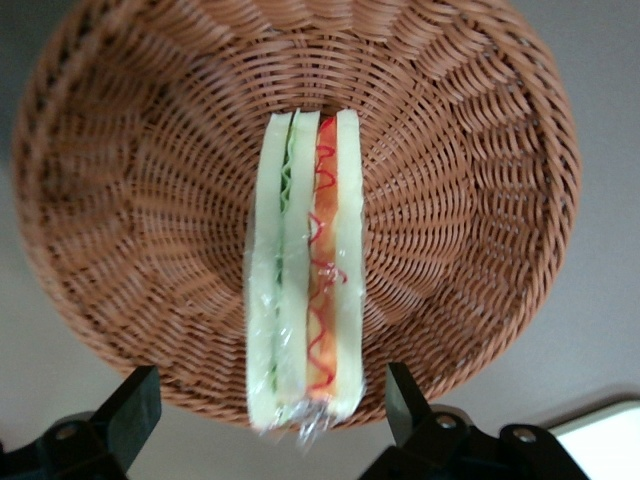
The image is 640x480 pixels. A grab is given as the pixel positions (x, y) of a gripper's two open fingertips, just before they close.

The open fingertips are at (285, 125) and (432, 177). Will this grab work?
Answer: No

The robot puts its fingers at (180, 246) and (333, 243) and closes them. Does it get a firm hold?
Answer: No

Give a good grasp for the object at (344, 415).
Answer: [[225, 321], [383, 319]]

